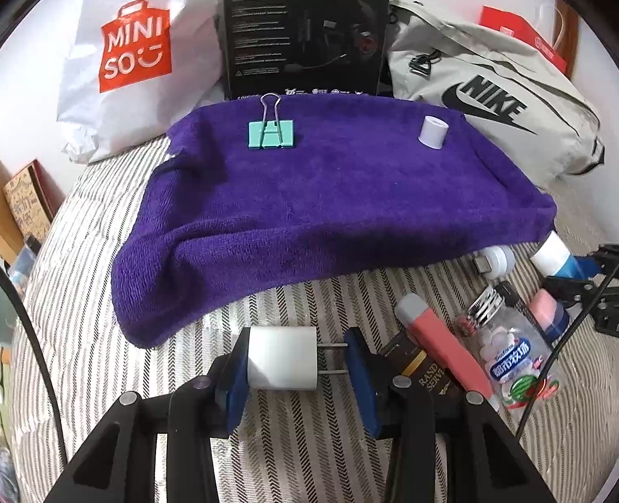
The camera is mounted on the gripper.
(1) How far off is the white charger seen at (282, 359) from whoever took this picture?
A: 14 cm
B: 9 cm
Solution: B
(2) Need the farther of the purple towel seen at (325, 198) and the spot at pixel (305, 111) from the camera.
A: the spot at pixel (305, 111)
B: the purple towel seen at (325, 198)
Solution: A
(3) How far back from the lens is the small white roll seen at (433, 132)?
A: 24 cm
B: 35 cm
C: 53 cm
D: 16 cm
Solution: A
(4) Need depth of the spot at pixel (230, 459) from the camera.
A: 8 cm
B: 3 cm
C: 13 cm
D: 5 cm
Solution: A
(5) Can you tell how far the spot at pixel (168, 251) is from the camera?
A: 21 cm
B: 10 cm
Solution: B
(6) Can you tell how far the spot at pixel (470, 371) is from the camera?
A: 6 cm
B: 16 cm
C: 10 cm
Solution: C
